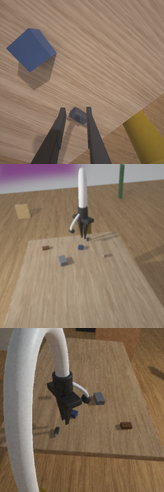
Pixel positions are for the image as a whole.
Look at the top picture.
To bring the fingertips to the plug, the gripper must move 0.2cm to the right, 3.2cm down and 2.1cm forward.
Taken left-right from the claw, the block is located 4.1cm to the left.
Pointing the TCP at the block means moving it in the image up.
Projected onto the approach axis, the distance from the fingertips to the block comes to 1.5cm.
